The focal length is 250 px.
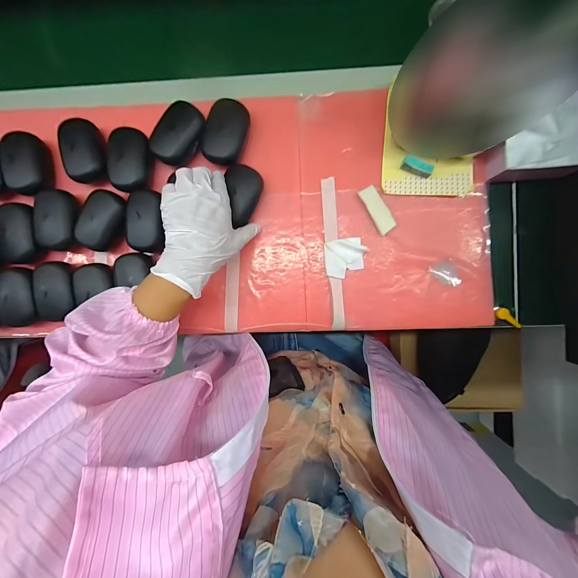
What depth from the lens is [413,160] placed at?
33.7 cm

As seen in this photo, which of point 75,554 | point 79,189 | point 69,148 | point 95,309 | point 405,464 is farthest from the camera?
point 79,189

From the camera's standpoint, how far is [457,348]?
0.495 metres

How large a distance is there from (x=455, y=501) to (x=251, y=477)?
0.545ft

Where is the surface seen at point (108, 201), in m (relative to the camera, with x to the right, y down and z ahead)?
(-0.253, -0.123, 0.344)

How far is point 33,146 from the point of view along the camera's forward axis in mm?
364

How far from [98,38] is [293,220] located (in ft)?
3.429

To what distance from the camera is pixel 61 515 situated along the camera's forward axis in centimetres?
13.0

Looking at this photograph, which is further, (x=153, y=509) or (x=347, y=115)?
(x=347, y=115)

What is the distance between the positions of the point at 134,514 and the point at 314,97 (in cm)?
47.4

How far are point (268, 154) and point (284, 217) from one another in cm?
9.3

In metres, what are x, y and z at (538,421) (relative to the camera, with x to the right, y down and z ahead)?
(0.740, 0.392, 0.733)

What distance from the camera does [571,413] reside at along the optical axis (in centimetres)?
65.4

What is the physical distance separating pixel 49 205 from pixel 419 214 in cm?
52.4

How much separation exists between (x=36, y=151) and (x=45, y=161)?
0.053 feet

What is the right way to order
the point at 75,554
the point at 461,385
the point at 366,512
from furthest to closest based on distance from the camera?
the point at 461,385 → the point at 366,512 → the point at 75,554

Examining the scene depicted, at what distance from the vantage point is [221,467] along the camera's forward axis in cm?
13.9

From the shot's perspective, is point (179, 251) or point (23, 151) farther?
point (23, 151)

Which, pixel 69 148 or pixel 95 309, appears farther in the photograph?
pixel 69 148

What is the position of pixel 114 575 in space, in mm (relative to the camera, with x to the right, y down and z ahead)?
(-82, 134, 115)

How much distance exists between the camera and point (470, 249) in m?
0.351

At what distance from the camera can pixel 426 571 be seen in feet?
0.450

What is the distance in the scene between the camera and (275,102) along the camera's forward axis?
35.6cm
